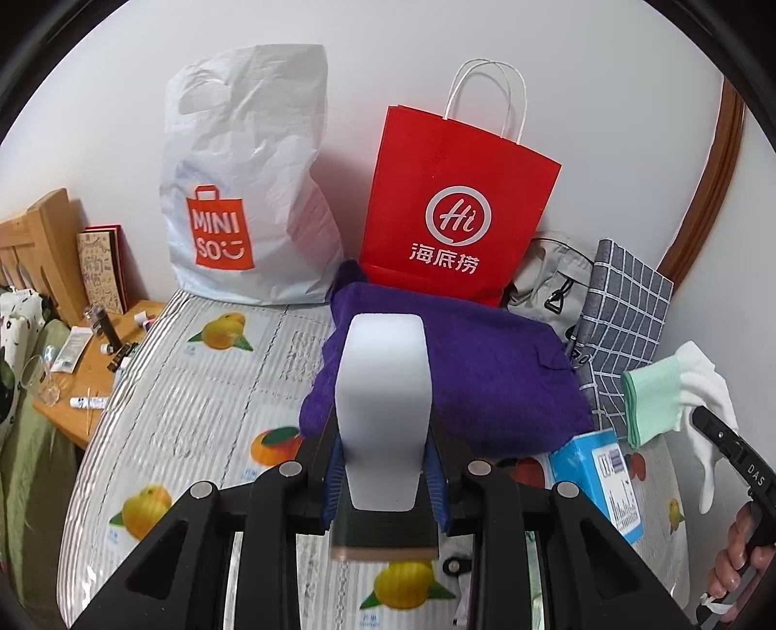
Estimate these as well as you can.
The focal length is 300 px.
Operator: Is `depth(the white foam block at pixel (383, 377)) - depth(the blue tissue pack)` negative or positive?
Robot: negative
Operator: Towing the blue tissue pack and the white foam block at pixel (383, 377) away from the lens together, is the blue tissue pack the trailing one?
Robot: no
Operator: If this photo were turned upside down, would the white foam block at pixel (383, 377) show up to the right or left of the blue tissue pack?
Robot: right
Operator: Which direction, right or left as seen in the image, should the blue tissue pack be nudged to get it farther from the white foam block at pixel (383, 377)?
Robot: right
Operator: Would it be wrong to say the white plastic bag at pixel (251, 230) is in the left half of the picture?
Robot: no
